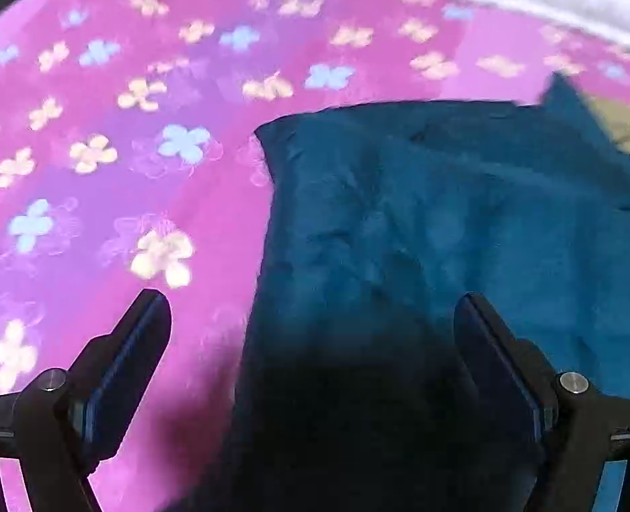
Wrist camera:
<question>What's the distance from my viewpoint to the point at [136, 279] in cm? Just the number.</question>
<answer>21.1</answer>
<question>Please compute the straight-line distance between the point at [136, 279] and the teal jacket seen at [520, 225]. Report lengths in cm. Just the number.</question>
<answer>19.9</answer>
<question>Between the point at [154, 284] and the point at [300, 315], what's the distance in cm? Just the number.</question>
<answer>9.7</answer>
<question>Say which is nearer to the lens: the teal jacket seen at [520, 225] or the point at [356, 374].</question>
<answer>point at [356, 374]</answer>
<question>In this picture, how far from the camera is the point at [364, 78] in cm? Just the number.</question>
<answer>30.9</answer>
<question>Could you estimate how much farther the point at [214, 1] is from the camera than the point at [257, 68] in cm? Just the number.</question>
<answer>7.8</answer>
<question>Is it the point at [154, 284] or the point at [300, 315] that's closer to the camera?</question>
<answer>point at [300, 315]</answer>
